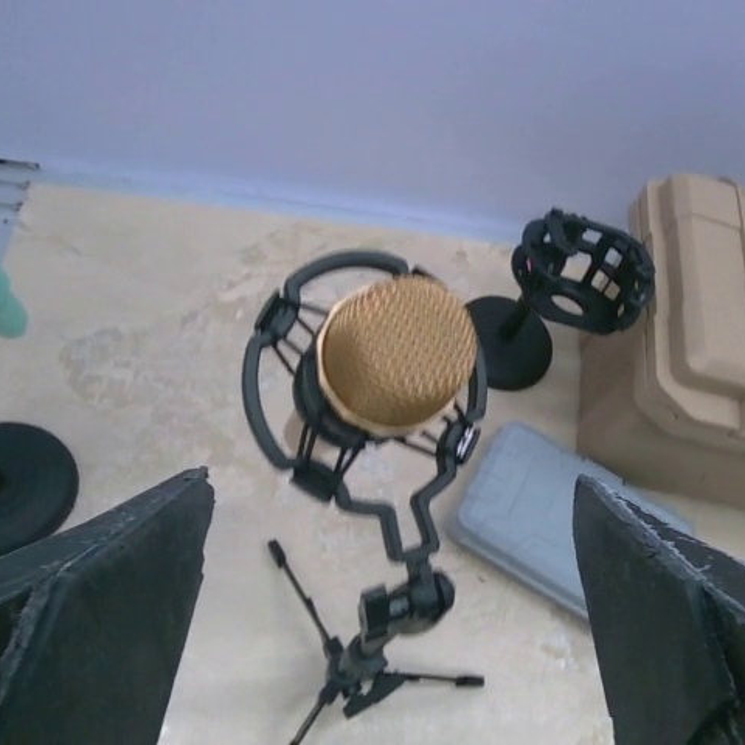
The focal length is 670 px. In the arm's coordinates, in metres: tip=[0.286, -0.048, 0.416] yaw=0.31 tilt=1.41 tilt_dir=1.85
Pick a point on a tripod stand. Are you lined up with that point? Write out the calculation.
Tripod stand: pixel (402, 609)
Spot straight below the gripper: (292, 701)
Gap right in the picture ≈ 0.022 m
Gap up in the picture ≈ -0.002 m
Picture right, in the arm's axes = (cos(yaw), sin(yaw)) = (cos(0.31), sin(0.31)) = (0.952, 0.305)
Picture up, in the arm's axes = (-sin(yaw), cos(yaw)) = (-0.305, 0.952)
Move = gap right * picture right + gap up * picture up = 0.022 * (0.952, 0.305) + (-0.002) * (-0.305, 0.952) = (0.022, 0.005) m
New position = tip + move = (0.286, -0.048) + (0.022, 0.005) = (0.308, -0.043) m
Distance to move = sqrt(0.022^2 + 0.005^2) = 0.023 m
Lined up (within 0.02 m)? 0.023 >= 0.02, so no
